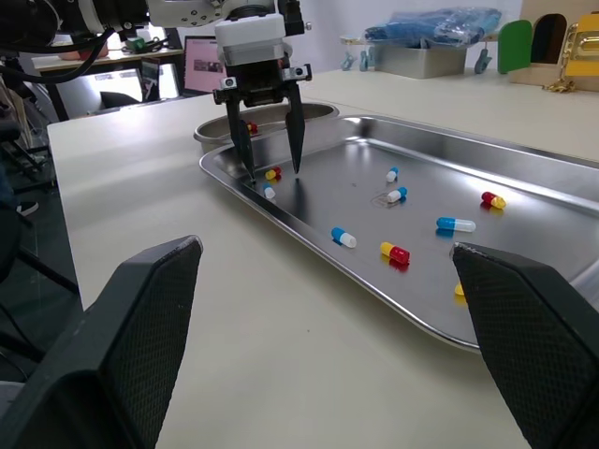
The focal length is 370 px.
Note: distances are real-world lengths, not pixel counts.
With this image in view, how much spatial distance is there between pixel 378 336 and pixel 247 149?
0.702 ft

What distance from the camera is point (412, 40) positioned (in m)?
0.74

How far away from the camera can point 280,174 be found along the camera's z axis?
1.143 feet

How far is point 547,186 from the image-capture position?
0.907ft

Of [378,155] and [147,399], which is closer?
[147,399]

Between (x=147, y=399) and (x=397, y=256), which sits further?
(x=397, y=256)

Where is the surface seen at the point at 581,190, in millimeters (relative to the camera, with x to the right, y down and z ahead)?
(207, -27, 259)

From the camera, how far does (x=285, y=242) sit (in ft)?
0.80

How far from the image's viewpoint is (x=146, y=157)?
43.5cm

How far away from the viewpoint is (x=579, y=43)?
517mm

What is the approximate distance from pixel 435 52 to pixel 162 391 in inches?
32.10

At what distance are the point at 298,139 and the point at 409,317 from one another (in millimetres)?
213

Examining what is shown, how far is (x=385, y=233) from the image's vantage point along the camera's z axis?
0.25 m

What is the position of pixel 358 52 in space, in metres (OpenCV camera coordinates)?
(0.154, -0.434, 0.900)

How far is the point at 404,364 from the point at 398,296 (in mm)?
29

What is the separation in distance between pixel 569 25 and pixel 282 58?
0.52m

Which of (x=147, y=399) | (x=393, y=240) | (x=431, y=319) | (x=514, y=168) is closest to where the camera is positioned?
(x=147, y=399)

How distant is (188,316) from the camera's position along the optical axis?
8.9 centimetres

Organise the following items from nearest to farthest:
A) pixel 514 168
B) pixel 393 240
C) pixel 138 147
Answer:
1. pixel 393 240
2. pixel 514 168
3. pixel 138 147

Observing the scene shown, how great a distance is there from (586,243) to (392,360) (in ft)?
0.51

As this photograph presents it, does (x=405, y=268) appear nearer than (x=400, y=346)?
No

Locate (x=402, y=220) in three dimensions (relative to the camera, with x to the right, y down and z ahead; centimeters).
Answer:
(7.6, -0.5, 26.0)

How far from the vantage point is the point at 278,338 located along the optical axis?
0.17 metres
